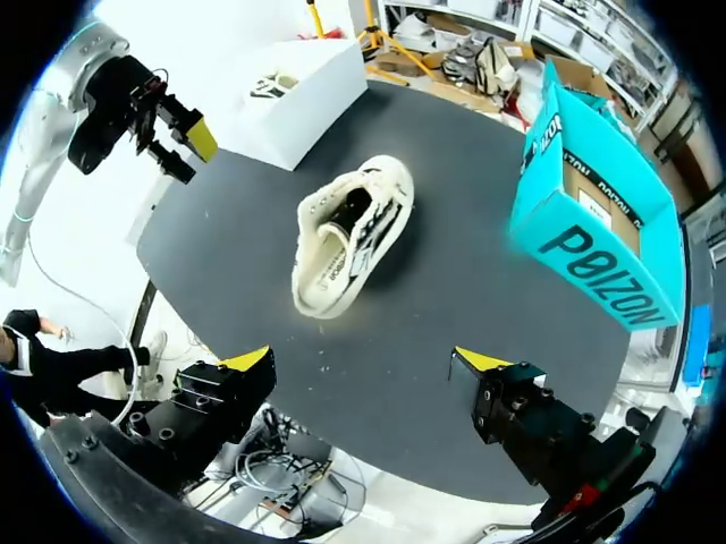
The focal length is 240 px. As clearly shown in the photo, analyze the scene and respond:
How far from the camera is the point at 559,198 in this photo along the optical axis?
189mm

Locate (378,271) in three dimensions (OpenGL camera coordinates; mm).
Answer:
(20, -3, -343)

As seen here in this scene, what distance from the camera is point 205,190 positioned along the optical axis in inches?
17.12

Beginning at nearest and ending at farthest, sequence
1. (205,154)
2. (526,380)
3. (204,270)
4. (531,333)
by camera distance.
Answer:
(526,380) → (205,154) → (531,333) → (204,270)

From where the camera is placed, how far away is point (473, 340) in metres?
0.303

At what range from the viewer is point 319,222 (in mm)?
293

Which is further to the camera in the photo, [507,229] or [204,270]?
[204,270]

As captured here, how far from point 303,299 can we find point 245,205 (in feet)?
0.783

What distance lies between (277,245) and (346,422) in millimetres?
296

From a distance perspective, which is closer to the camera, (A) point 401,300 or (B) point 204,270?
(A) point 401,300

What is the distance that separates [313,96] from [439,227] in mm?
315

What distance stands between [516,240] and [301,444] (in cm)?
110.1

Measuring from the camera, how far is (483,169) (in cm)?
36.4

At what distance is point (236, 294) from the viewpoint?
0.362 m

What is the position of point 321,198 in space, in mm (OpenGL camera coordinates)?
(-53, 87, -284)

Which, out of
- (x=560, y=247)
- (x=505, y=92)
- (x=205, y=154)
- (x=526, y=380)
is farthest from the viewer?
(x=505, y=92)

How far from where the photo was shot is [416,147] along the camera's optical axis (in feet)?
1.277

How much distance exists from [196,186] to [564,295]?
0.789m

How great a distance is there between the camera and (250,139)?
1.157ft

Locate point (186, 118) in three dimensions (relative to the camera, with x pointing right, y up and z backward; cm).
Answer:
(-14.3, 12.2, -12.3)

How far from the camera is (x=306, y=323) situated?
336mm

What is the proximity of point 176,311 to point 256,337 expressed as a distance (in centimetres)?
22.0

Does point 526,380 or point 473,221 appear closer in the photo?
point 526,380
